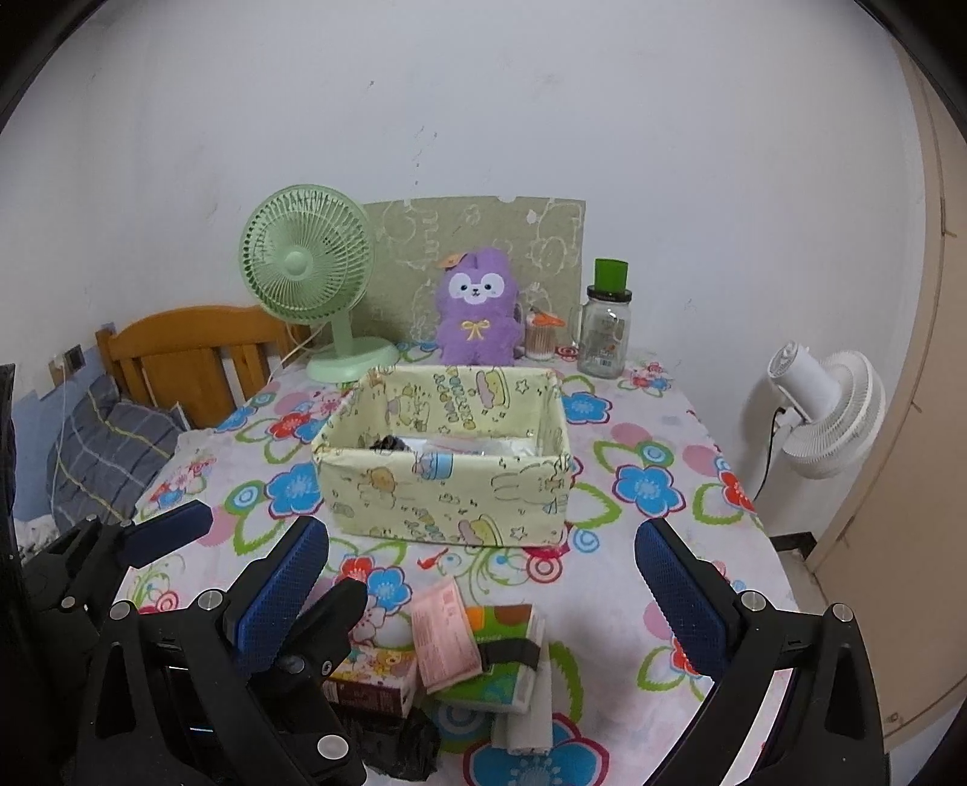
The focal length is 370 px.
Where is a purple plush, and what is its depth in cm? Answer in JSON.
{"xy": [477, 308], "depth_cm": 57.7}
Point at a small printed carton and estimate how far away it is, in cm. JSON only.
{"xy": [375, 676], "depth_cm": 16.7}
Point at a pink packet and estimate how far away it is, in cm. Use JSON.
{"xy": [444, 634], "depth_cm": 21.0}
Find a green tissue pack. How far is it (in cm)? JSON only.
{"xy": [501, 672], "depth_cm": 17.8}
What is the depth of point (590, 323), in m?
0.557
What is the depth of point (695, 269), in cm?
59.8
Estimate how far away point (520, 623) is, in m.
0.205
